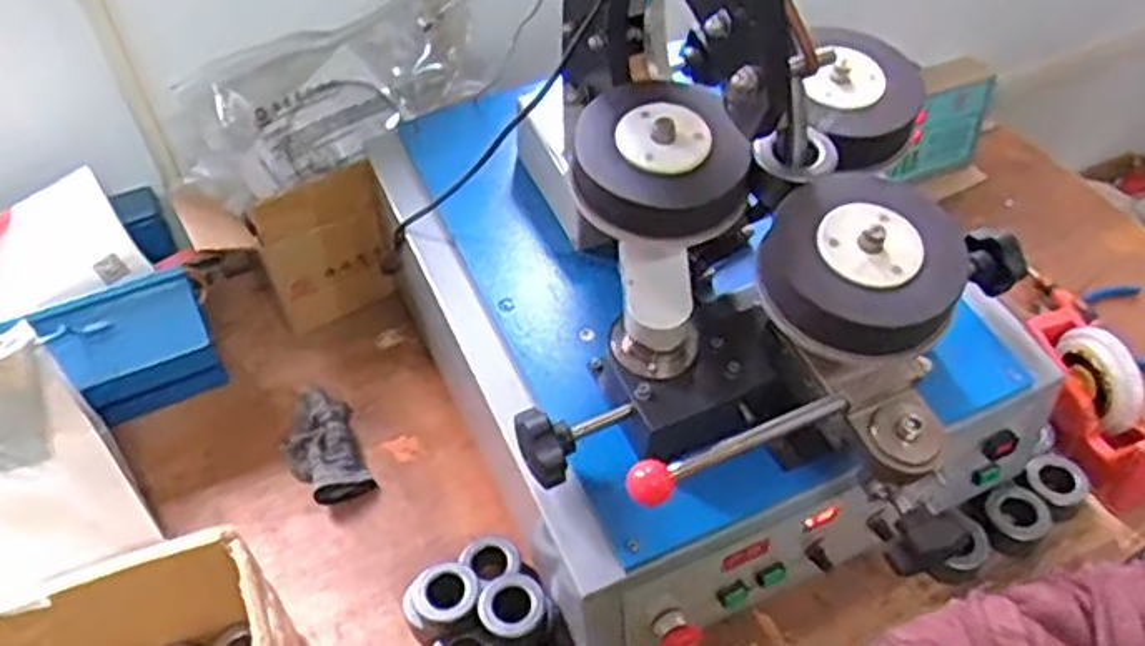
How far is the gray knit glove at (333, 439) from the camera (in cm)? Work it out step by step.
Endpoints: (304, 390), (344, 502)
True size ≈ 13.4 cm
Apparent size = √((344 - 304)² + (502 - 390)²) = 119 px
Focal length ≈ 920 px
Distance from the camera = focal length × true size / apparent size = 920 × 13.4 / 119 = 103.6 cm
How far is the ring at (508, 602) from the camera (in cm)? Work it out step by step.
Endpoints: (476, 607), (547, 607)
True size ≈ 6.6 cm
Apparent size = 547 - 476 = 71 px
Distance from the camera = focal length × true size / apparent size = 920 × 6.6 / 71 = 85.5 cm
